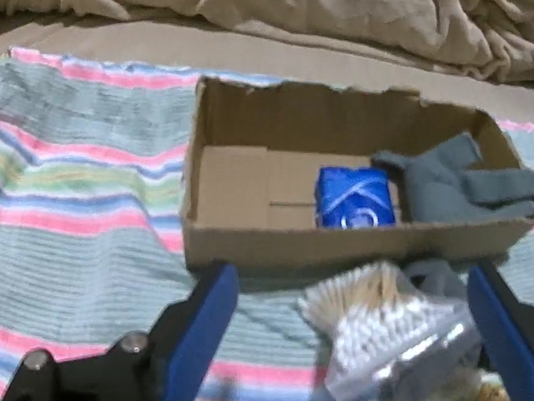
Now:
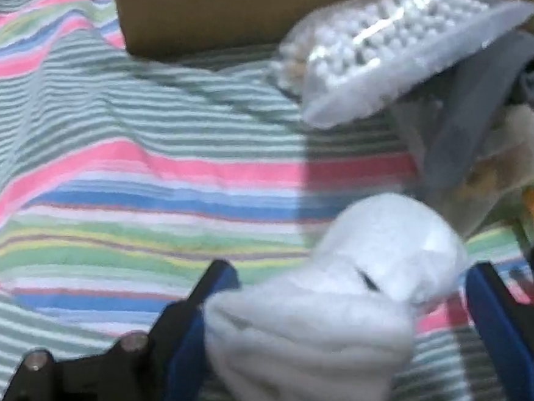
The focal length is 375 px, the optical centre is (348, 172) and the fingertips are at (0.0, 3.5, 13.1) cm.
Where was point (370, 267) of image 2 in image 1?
out of view
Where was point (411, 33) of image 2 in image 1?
[399, 334]
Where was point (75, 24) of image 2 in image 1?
[136, 219]
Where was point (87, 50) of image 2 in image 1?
[150, 258]
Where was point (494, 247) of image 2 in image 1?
out of view
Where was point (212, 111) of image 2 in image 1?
[253, 329]
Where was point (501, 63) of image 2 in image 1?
[454, 350]
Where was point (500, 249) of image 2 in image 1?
out of view
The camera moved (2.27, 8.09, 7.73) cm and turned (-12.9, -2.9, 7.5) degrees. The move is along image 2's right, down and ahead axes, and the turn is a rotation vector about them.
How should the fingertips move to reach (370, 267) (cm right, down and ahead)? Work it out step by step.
Same point in image 1: out of view, so can't triangulate
Estimated depth ≈ 10.0 cm
Right of the camera = (x - centre x) × depth / focal length = (370 - 348) × 10.0 / 375 = 0.6 cm
Down from the camera = (y - centre y) × depth / focal length = (267 - 172) × 10.0 / 375 = 2.5 cm
Offset = (right, down, depth) - fingertips = (0.6, 2.5, 10.0) - (0.0, 3.5, 13.1) = (0.6, -1.0, -3.1) cm
Is that point where the fingertips would close? maybe
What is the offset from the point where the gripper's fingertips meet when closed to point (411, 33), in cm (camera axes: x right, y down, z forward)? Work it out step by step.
Same point in image 1: (399, 334)
Lens distortion: too large to triangulate
Estimated depth ≈ 11.1 cm
Right of the camera ≈ 2.0 cm
Down from the camera ≈ -4.4 cm
Offset = (right, down, depth) - fingertips = (2.0, -4.4, 11.1) - (0.0, 3.5, 13.1) = (2.0, -7.9, -2.0) cm
Is that point where the fingertips would close? no
